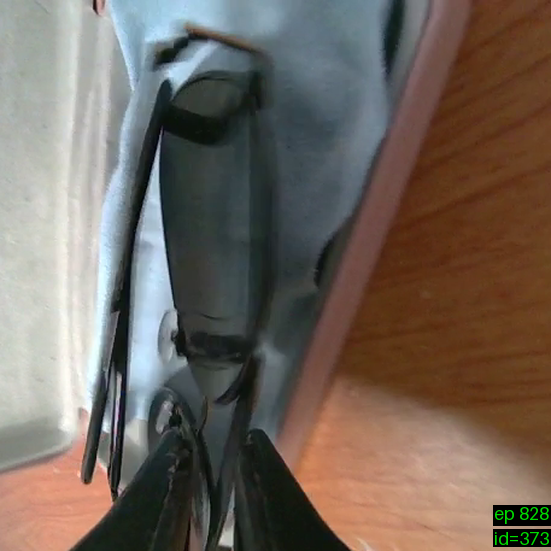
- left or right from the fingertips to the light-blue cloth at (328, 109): Right
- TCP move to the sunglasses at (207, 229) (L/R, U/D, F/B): 0 centimeters left, then 4 centimeters up, then 2 centimeters forward
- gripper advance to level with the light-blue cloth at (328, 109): 2 centimeters
